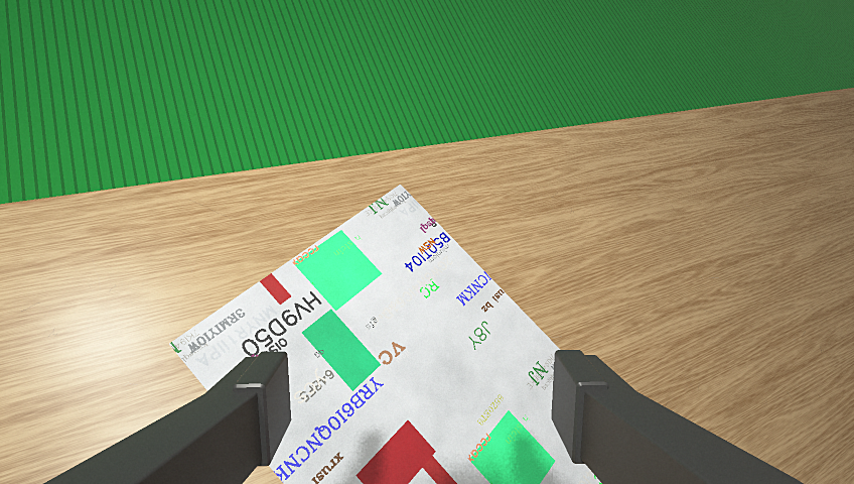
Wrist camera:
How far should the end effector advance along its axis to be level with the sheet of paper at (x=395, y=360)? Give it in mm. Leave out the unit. 210
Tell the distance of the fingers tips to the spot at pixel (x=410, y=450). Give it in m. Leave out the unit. 0.224
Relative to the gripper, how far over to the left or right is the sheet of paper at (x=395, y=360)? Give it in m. left 0.019
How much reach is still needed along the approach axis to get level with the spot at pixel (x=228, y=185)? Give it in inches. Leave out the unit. 10.1
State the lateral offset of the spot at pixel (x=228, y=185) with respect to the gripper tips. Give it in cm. left 14.6
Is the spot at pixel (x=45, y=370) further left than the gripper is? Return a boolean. True
